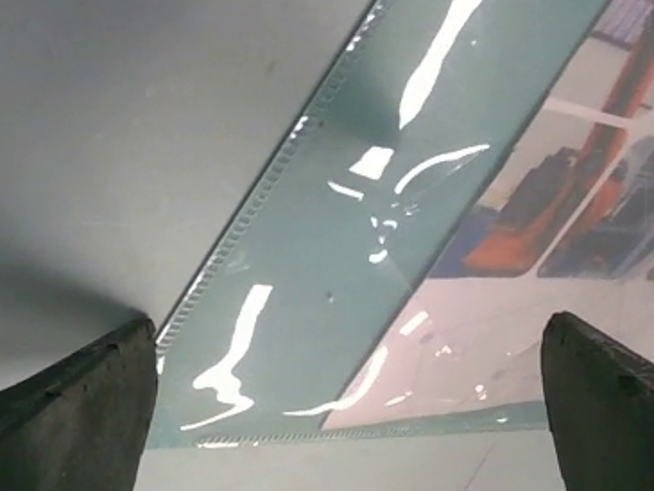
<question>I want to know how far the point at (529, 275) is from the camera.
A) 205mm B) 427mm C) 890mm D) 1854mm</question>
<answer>A) 205mm</answer>
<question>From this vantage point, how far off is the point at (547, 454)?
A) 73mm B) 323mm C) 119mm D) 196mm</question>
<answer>B) 323mm</answer>
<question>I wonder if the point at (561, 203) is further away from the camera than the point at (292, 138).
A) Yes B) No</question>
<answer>A) Yes</answer>
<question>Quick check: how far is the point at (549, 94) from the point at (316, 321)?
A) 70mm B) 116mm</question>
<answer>A) 70mm</answer>
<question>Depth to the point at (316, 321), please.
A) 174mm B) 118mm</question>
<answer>A) 174mm</answer>
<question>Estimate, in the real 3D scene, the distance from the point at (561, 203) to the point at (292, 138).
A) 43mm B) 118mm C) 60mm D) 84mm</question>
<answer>D) 84mm</answer>
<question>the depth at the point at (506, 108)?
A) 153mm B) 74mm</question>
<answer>A) 153mm</answer>
